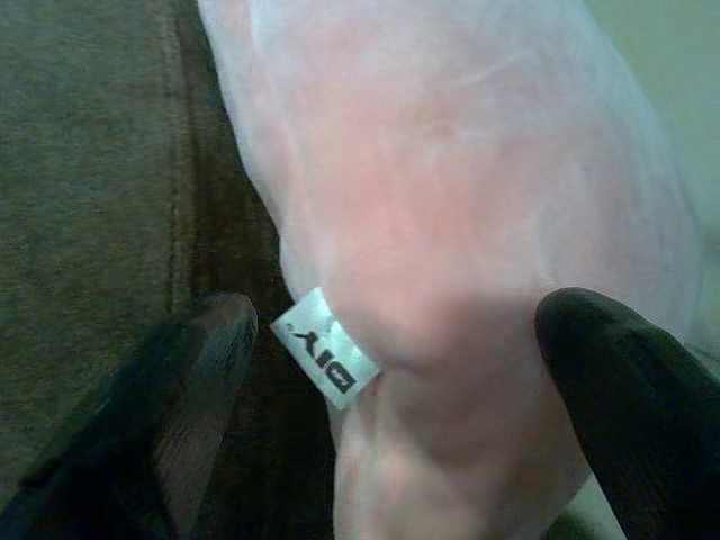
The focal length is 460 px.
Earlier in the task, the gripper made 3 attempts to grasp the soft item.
[request] How far back from the lens is the small white label at 325,361?
[reply] 11.0 centimetres.
[request] Which is nearest the camera out of the spot at pixel 361,239 and the spot at pixel 601,347?
[reply] I'd say the spot at pixel 601,347.
[request] Given 30 centimetres, is the spot at pixel 606,136 nearer the camera than that?
[reply] yes
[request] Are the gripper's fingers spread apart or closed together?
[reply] Spread apart
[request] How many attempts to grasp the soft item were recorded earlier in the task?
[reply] The gripper made 3 attempts to grasp the soft item.
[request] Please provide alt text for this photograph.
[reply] A soft pink fabric item with a small sewn-in tag lies between two dark gripper fingers.
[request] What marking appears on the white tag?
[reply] Dark lettering that reads "DIY"
[request] Determine whether the spot at pixel 192,441 or the spot at pixel 120,294 is closer to the camera.
[reply] It looks like the spot at pixel 192,441 is nearer.
